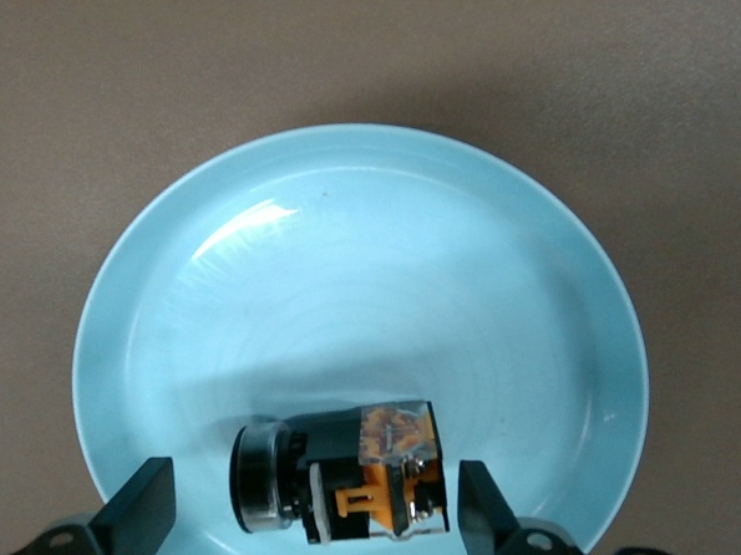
To line up with the blue plate at (355, 249), the gripper should sidestep right.
The blue plate at (355, 249) is the target; the vertical direction the orange switch needs to travel in the image is up.
